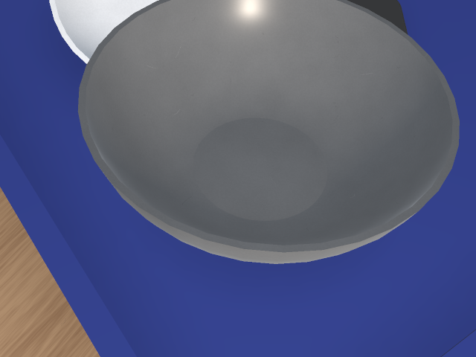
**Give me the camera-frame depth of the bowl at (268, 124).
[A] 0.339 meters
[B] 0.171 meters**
A

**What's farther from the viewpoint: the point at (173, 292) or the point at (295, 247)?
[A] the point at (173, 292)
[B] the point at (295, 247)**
A

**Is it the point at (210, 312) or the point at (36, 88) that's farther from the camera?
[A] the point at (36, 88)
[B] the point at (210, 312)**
A

